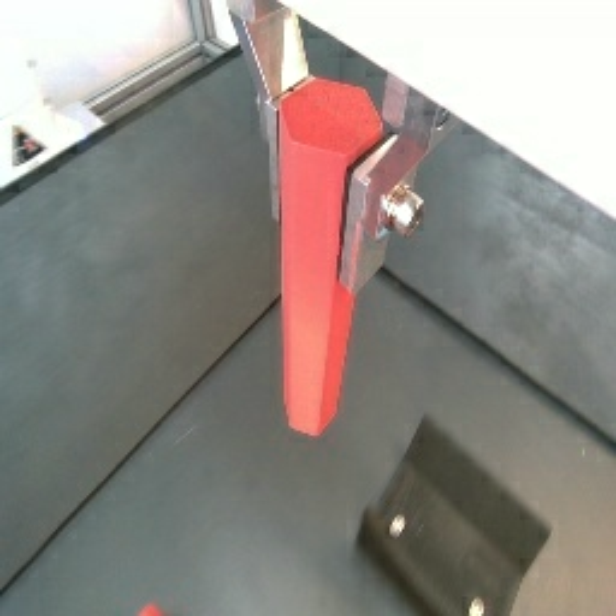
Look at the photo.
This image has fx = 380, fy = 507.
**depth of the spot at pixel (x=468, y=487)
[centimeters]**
33.7

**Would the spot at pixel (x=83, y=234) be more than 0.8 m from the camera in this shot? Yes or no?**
no

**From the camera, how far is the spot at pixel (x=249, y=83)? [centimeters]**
45.1

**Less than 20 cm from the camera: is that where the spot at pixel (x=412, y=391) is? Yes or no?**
no

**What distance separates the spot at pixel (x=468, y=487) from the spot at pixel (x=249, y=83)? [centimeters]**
40.5

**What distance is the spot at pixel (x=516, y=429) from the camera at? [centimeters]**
38.6

